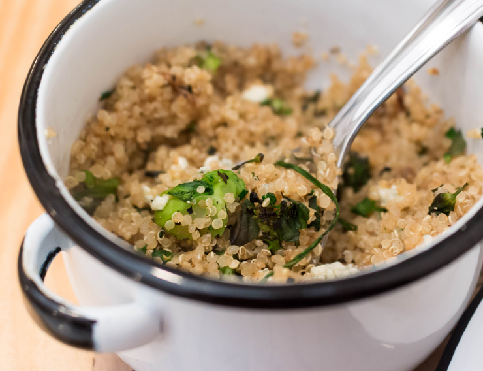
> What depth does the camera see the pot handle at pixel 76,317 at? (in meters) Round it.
around 0.14 m
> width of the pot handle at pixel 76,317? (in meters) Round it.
around 0.02 m
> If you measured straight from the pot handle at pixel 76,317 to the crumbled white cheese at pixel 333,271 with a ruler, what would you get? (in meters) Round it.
around 0.07 m
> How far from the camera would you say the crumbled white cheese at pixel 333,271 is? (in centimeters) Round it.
around 17 cm
